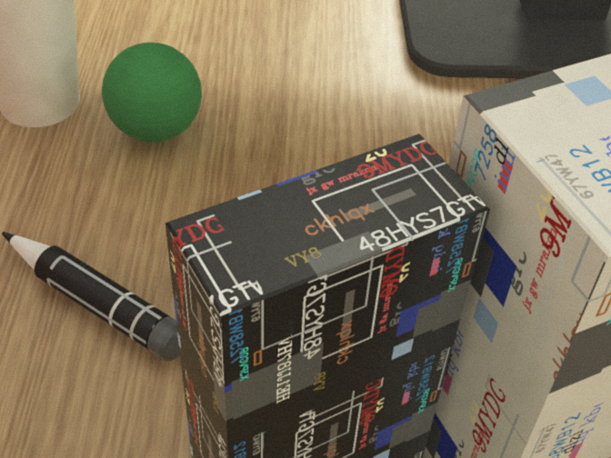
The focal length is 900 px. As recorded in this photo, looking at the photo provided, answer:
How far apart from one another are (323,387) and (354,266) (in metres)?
0.054

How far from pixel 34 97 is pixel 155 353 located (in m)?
0.185

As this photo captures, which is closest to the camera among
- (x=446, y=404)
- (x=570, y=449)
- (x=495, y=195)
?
(x=495, y=195)

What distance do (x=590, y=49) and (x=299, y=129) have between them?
0.205 m

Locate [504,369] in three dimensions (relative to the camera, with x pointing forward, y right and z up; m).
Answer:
(0.288, 0.063, -0.045)

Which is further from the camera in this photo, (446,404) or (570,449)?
(446,404)

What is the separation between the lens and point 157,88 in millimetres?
488

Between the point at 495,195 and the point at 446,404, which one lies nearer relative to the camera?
the point at 495,195

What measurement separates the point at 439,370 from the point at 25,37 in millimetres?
302

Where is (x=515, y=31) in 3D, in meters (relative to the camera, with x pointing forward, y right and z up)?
(0.602, 0.141, 0.132)

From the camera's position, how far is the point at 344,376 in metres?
0.278

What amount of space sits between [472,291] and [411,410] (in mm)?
55

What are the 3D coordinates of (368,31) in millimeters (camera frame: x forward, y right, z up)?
(613, 43, 135)

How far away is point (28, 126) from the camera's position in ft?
1.750

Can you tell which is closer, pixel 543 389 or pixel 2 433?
pixel 543 389

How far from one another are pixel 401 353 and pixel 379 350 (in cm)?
1.2

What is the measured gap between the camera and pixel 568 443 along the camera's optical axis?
1.001ft

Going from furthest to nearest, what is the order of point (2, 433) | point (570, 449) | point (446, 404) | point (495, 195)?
point (2, 433)
point (446, 404)
point (570, 449)
point (495, 195)

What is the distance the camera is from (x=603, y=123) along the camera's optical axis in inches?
10.02

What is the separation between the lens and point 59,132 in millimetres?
532

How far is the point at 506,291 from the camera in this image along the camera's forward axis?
0.271 metres

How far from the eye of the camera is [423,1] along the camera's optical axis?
0.622 metres

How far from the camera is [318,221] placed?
0.807 feet
